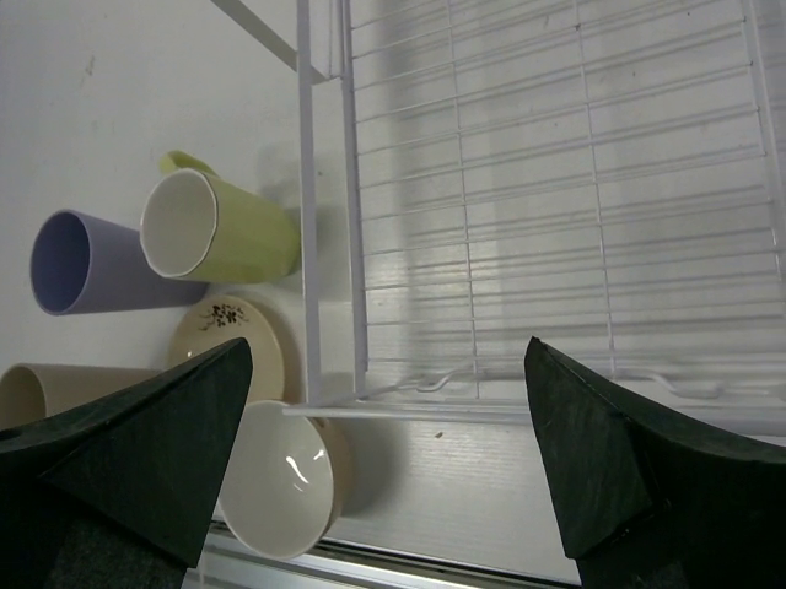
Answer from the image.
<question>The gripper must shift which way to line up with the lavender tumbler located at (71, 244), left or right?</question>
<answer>Left</answer>
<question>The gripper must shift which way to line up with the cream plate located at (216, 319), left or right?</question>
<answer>Left</answer>
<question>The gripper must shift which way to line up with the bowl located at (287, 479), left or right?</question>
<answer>Left</answer>
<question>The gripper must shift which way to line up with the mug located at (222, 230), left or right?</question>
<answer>Left</answer>
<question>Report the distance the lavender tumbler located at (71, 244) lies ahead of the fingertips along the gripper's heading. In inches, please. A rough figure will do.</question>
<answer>Roughly 9 inches</answer>
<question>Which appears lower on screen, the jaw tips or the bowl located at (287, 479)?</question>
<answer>The bowl located at (287, 479)</answer>
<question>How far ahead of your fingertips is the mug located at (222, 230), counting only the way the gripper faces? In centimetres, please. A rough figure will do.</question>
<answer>Roughly 17 centimetres</answer>
